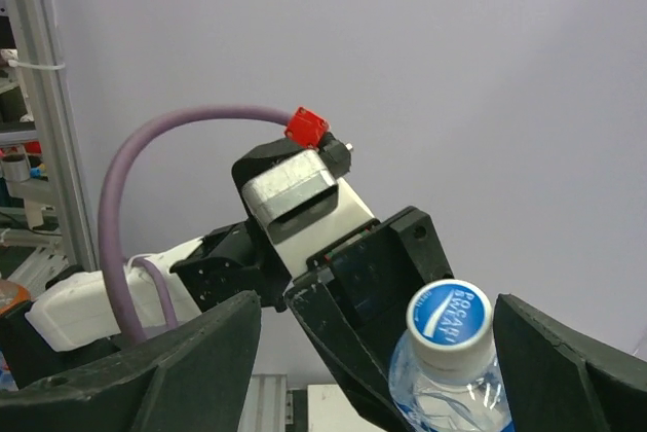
Could a parallel gripper set to 0.01 m close around the blue label at (450, 308)?
[a] Yes
[b] No
b
The bottle at (444, 374) is how far from the camera?
[a] 0.442 m
[b] 0.092 m
[c] 0.155 m
[d] 0.262 m
c
At what distance from the camera does the blue label at (450, 308) appear?
[a] 0.070 m
[b] 0.032 m
[c] 0.152 m
c
